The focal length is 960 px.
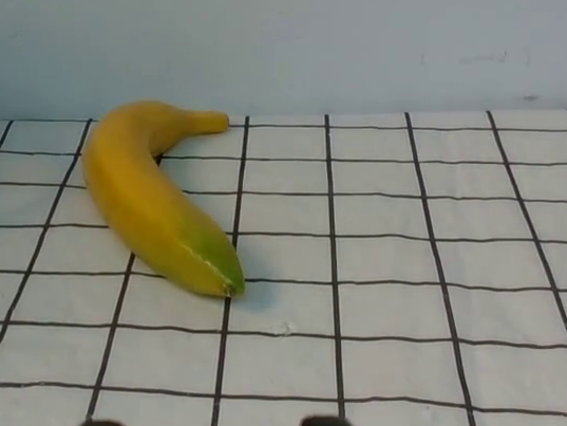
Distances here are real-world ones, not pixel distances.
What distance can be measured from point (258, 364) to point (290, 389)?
0.020 metres

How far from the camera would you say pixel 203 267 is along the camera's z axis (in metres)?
0.400

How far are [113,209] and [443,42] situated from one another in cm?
23.3

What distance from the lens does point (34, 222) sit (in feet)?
1.534

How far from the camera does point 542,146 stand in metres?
0.548

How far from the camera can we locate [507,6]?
1.825ft

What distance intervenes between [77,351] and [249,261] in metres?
0.097

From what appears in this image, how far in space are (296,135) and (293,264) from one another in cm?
14.1

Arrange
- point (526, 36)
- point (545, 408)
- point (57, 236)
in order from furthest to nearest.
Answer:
point (526, 36) → point (57, 236) → point (545, 408)

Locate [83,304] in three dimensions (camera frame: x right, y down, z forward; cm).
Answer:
(-8.5, 3.9, 40.4)

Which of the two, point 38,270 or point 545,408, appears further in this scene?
point 38,270

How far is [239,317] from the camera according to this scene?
399 mm

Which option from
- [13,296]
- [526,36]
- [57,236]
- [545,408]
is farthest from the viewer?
[526,36]

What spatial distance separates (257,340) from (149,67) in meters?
0.239

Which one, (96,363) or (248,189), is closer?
(96,363)

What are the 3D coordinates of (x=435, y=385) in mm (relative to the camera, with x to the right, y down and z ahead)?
(56, 64, 364)

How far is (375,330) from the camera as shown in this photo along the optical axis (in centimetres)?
39.3

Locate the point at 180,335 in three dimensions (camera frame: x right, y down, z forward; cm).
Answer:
(-4.2, 5.0, 38.6)

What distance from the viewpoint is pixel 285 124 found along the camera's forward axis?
0.572 m

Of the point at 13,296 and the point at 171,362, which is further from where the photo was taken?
the point at 13,296

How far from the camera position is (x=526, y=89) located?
58.6 centimetres

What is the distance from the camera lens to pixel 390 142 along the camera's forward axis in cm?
55.1

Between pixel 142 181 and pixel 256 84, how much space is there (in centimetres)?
15.8
